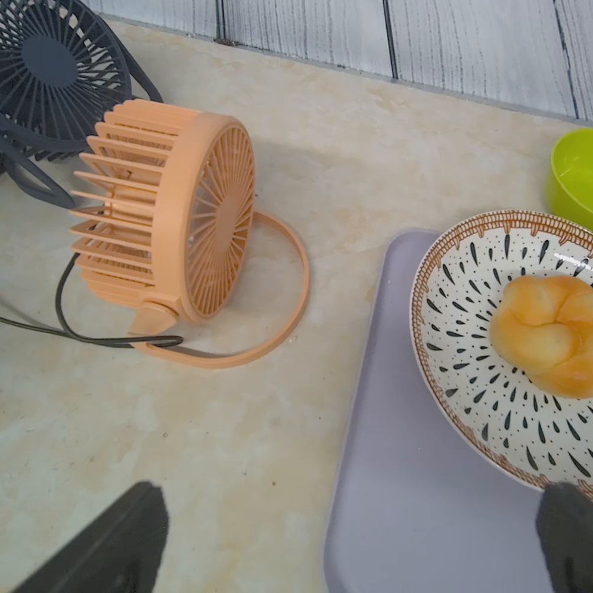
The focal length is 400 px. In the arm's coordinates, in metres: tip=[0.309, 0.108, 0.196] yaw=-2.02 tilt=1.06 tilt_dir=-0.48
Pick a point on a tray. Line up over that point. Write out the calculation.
Tray: at (429, 519)
Going straight down, the gripper lands at: (339, 526)
Offset right in the image ≈ 0.056 m
Offset up in the image ≈ 0.004 m
Image right, in the arm's axes = (cos(yaw), sin(yaw)) = (cos(-2.02), sin(-2.02)) = (-0.434, -0.901)
Image up, in the arm's axes = (-sin(yaw), cos(yaw)) = (0.901, -0.434)
Move = offset right × image right + offset up × image up = 0.056 × (-0.434, -0.901) + 0.004 × (0.901, -0.434) = (-0.021, -0.052) m
New position = tip + move = (0.309, 0.108) + (-0.021, -0.052) = (0.288, 0.056) m
Distance to move = √((-0.021)² + (-0.052)²) = 0.056 m
Lined up before moving (within 0.02 m)? 0.056 ≥ 0.02, so no
